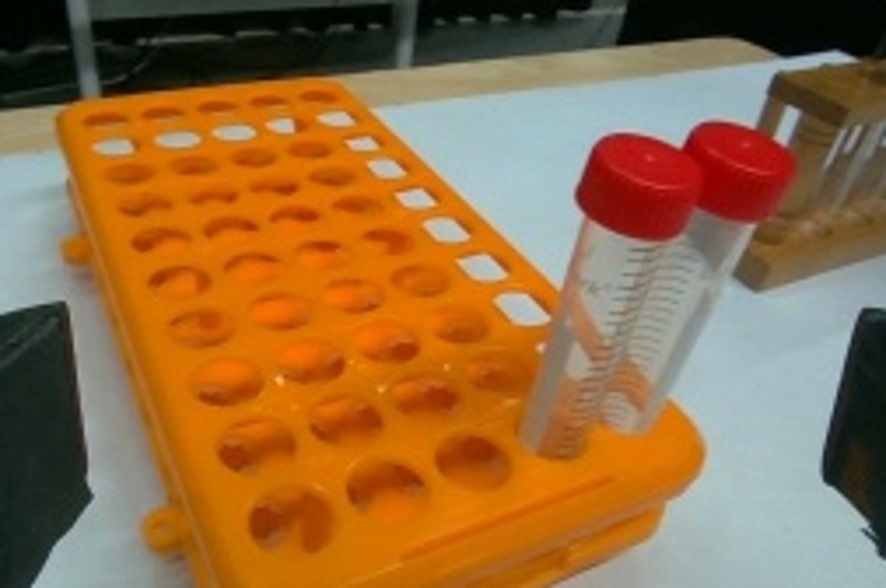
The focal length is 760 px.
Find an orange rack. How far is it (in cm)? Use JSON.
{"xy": [334, 309], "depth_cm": 21.6}
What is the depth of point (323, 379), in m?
0.199
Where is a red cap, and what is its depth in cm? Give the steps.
Location: (642, 176)
Endpoints: (587, 170), (690, 204)
Apparent size = sqrt((690 - 587)^2 + (204 - 170)^2) = 108 px
Real size: about 1.9 cm
Distance from the camera = focal length * real size / apparent size = 760 * 1.9 / 108 = 13.4 cm
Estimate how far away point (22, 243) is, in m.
0.310
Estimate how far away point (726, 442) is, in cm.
25.6
